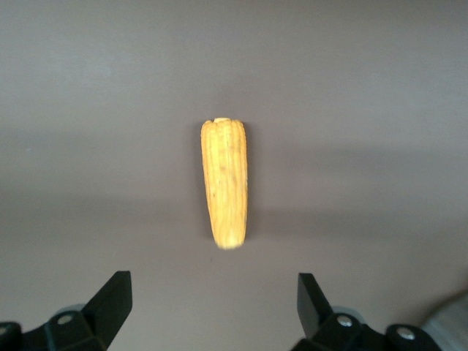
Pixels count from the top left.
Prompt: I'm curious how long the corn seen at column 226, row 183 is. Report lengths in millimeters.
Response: About 155 mm.

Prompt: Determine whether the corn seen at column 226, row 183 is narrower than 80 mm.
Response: Yes.

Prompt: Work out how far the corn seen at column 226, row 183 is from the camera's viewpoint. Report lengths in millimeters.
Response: About 317 mm.

